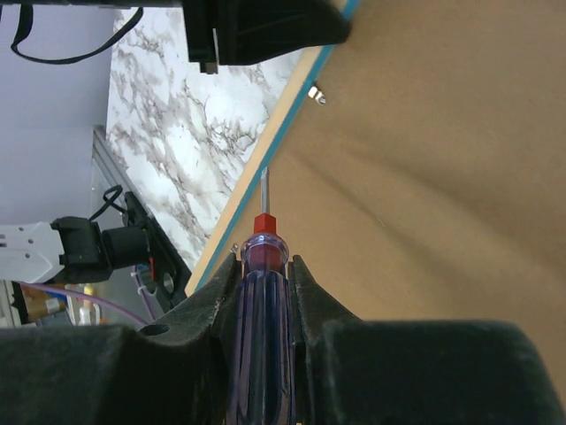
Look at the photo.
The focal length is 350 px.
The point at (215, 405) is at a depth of 2.6 in.
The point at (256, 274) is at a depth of 4.6 in.
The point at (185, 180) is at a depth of 17.4 in.
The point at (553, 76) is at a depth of 6.1 in.
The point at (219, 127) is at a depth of 14.5 in.
